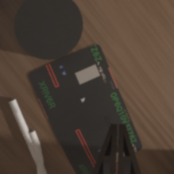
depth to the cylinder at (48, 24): 13.0 cm.
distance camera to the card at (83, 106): 17.5 cm.
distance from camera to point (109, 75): 17.5 cm.
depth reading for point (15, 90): 16.9 cm.
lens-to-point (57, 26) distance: 13.0 cm.
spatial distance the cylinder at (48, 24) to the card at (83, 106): 6.7 cm.
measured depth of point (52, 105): 17.3 cm.
